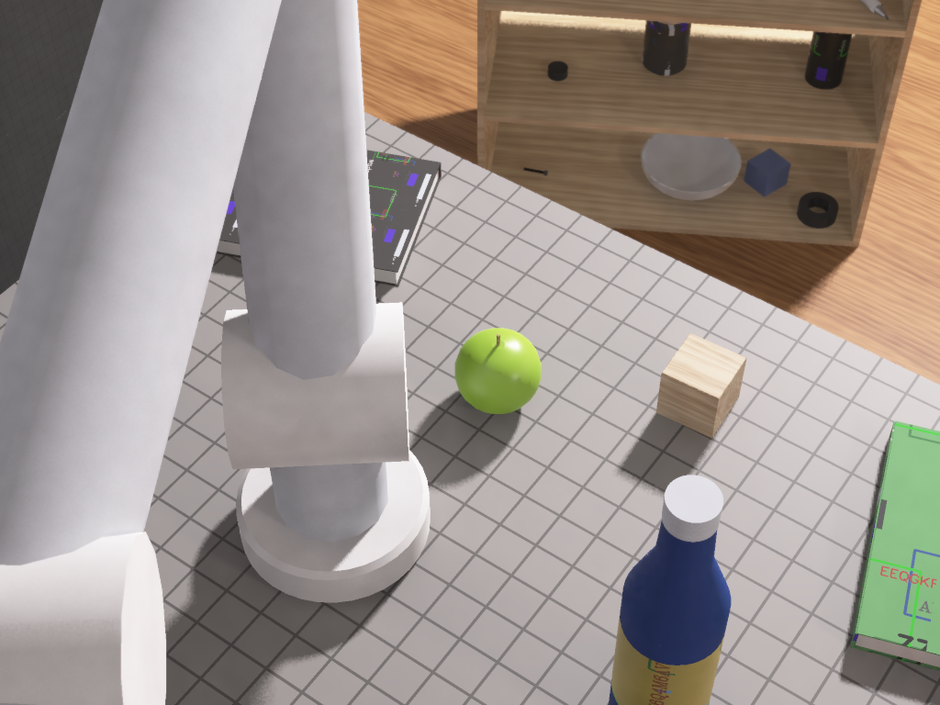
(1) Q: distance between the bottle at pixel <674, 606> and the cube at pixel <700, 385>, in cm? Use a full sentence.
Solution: The estimated distance from the cube at pixel <700, 385> to the bottle at pixel <674, 606> is 28.2 cm.
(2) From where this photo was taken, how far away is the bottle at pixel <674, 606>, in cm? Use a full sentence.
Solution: The z-distance from the camera to the bottle at pixel <674, 606> is 83.9 cm.
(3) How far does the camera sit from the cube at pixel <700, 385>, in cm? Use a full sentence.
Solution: The camera sees the cube at pixel <700, 385> at a depth of 109.1 cm.
